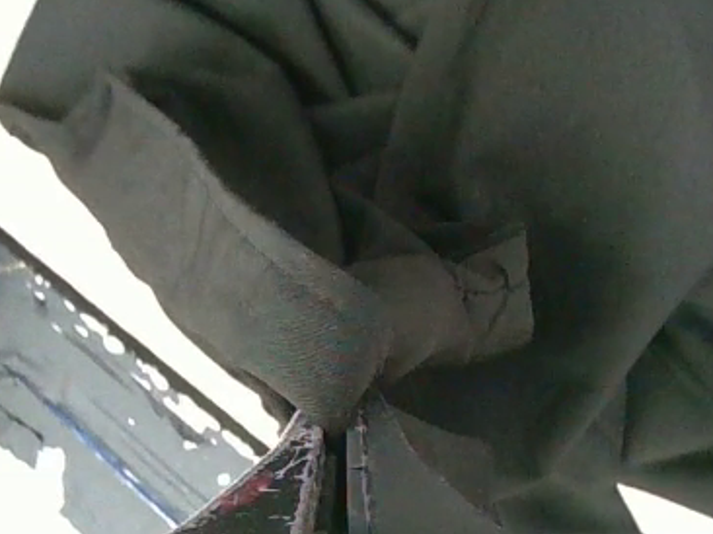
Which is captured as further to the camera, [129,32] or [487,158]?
[129,32]

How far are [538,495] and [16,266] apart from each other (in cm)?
31.9

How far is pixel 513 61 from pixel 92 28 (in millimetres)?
185

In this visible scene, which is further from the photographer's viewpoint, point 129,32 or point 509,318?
point 129,32

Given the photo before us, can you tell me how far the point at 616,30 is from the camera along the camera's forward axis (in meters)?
0.217

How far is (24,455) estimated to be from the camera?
0.446 m

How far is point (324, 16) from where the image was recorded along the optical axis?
0.918 ft

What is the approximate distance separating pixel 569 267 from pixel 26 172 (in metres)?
0.325

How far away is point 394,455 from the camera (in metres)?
0.104

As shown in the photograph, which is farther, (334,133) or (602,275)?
(334,133)

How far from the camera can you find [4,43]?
0.426 metres

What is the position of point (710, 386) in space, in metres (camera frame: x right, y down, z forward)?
(0.117, 0.040, 0.248)

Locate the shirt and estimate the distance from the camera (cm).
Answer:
(622, 110), 21.5 cm

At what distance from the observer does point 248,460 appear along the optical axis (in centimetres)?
37.7

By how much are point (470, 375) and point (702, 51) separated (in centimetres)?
11.1

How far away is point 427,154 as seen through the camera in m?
0.242

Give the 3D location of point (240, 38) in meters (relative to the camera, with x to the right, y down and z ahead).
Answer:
(-0.043, -0.084, 0.284)

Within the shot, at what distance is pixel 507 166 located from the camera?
230 mm
